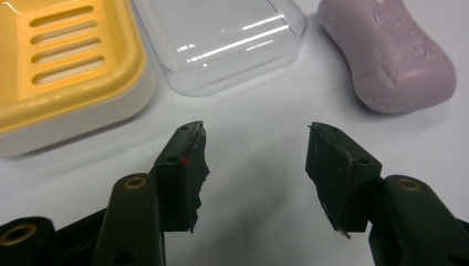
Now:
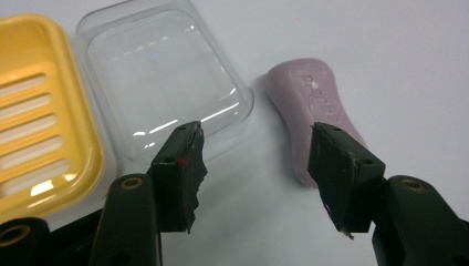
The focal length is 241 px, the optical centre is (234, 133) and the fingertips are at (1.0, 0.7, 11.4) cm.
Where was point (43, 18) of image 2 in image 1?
out of view
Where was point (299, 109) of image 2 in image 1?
[362, 22]
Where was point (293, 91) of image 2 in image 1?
[355, 5]
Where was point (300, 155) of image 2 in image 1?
[365, 71]
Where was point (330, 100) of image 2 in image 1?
[399, 12]
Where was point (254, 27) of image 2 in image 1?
out of view
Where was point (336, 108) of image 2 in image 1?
[408, 19]
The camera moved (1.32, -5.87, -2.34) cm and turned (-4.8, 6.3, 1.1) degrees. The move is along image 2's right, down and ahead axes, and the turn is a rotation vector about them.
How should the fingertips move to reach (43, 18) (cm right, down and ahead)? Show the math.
In image 1: out of view, so can't triangulate
Depth by eye ≈ 15.7 cm
Right of the camera ≈ -12.6 cm
Down from the camera ≈ -7.6 cm
Offset = (right, down, depth) - fingertips = (-12.6, -7.6, 15.7) - (1.0, 0.7, 11.4) = (-13.6, -8.3, 4.3) cm
Between the fingers? no
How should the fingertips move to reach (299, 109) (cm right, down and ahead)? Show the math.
In image 1: (362, 22)
Lens distortion: small
Corrected for the turn = (362, 22) rotated by (4.8, -6.3, -1.1) degrees = (332, 1)
Shift in y = 1 - 109 = -108 px
Pixels from centre = 1 - 133 = -132 px
Depth = (focal length · move down - pixels from centre · move ahead) / shift = (241 · (-5.87) - (-132) · (-2.34)) / (-108) = (-1414.67 - 308.88) / (-108) = -1723.55 / (-108) = 16.0 cm
Right of the camera = (x - centre x) · depth / focal length = (299 - 234) · 16.0 / 241 = 4.3 cm
Down from the camera = (y - centre y) · depth / focal length = (109 - 133) · 16.0 / 241 = -1.6 cm
Offset = (right, down, depth) - fingertips = (4.3, -1.6, 16.0) - (1.0, 0.7, 11.4) = (3.3, -2.3, 4.6) cm
Between the fingers? no
